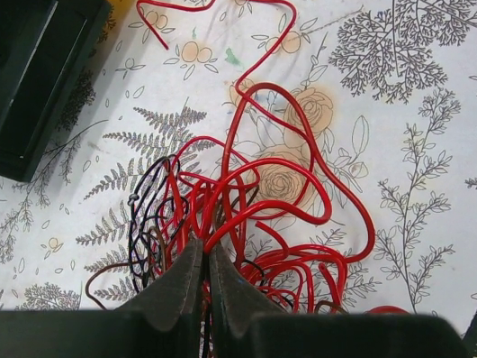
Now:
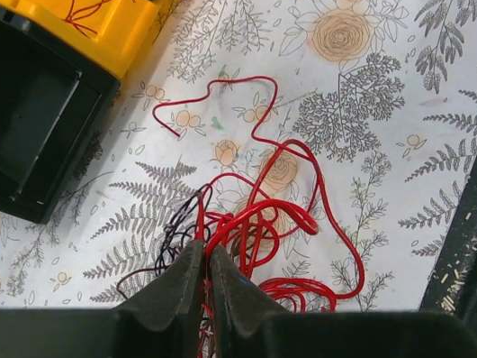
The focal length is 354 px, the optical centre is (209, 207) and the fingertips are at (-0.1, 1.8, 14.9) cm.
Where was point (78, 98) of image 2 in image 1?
[59, 26]
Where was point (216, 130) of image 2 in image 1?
[231, 65]
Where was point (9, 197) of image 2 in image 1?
out of view
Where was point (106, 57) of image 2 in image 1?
out of view
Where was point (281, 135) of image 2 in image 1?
[313, 70]
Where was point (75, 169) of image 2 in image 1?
[63, 117]
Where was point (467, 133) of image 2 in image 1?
out of view
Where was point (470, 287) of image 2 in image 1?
out of view
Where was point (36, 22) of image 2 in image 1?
out of view
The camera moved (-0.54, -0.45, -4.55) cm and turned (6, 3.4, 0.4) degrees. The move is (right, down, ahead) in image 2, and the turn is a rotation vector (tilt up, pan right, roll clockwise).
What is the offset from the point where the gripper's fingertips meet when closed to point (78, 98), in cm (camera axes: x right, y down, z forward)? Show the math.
Match in image 1: (59, 26)
Lens distortion: small
Corrected for the turn = (59, 26) rotated by (-6, -3.4, -0.4) degrees = (40, 68)
Shift in x = 40 − 78 = -38 px
Pixels from centre = 40 − 209 = -169 px
Depth = (focal length × move right − pixels from centre × move ahead) / shift = (354 × (-0.54) − (-169) × (-4.55)) / (-38) = (-191.16 − 768.95) / (-38) = -960.11 / (-38) = 25.3 cm
Right of the camera = (x − centre x) × depth / focal length = (78 − 209) × 25.3 / 354 = -9.4 cm
Down from the camera = (y − centre y) × depth / focal length = (98 − 207) × 25.3 / 354 = -7.8 cm
Offset = (right, down, depth) − fingertips = (-9.4, -7.8, 25.3) − (-0.1, 1.8, 14.9) = (-9.3, -9.6, 10.4) cm
Between the fingers? no
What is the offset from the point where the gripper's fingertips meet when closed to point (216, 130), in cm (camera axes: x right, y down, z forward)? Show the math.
Match in image 1: (231, 65)
Lens distortion: small
Corrected for the turn = (231, 65) rotated by (-6, -3.4, -0.4) degrees = (209, 107)
Shift in y = 107 − 130 = -23 px
Pixels from centre = 107 − 207 = -100 px
Depth = (focal length × move down − pixels from centre × move ahead) / shift = (354 × (-0.45) − (-100) × (-4.55)) / (-23) = (-159.3 − 455) / (-23) = -614.3 / (-23) = 26.7 cm
Right of the camera = (x − centre x) × depth / focal length = (216 − 209) × 26.7 / 354 = 0.5 cm
Down from the camera = (y − centre y) × depth / focal length = (130 − 207) × 26.7 / 354 = -5.8 cm
Offset = (right, down, depth) − fingertips = (0.5, -5.8, 26.7) − (-0.1, 1.8, 14.9) = (0.6, -7.6, 11.8) cm
Between the fingers? no
